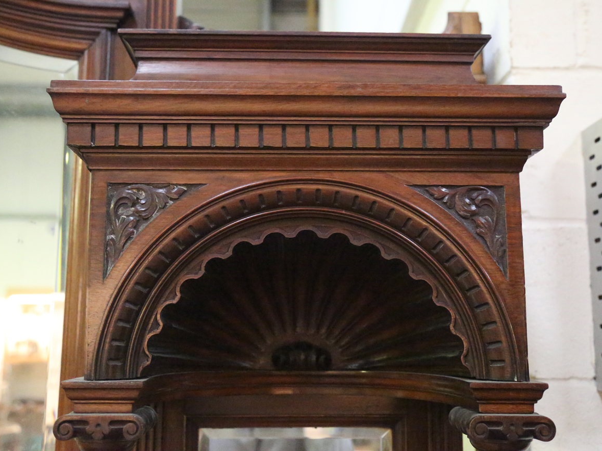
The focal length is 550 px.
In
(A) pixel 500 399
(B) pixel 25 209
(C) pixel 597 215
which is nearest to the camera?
(A) pixel 500 399

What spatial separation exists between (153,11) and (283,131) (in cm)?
59

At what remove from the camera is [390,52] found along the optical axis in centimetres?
75

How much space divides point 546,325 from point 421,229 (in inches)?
14.6

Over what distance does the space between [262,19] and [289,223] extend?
75 centimetres

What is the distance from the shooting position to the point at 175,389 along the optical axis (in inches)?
34.5

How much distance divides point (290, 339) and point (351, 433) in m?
0.21

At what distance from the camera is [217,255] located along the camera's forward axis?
2.27 feet

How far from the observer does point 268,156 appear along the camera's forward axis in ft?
2.24

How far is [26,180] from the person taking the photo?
1.07 metres

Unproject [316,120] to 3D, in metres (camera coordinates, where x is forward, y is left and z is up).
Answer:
(0.67, -0.02, 0.13)

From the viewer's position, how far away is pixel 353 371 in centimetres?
99

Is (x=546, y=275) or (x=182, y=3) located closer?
(x=546, y=275)

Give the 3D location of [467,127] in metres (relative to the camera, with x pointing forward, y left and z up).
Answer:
(0.68, -0.21, 0.12)

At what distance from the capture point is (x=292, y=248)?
3.10 ft

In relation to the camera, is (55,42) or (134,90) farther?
(55,42)

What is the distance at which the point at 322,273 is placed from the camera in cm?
99

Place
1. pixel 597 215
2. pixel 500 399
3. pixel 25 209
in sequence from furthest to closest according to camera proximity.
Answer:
1. pixel 25 209
2. pixel 597 215
3. pixel 500 399

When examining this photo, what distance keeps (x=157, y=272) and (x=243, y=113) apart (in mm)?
222

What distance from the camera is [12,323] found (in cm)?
103

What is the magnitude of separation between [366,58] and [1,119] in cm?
75

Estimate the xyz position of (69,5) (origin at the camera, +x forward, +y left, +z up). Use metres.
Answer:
(1.07, 0.45, 0.43)

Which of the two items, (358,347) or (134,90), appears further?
(358,347)
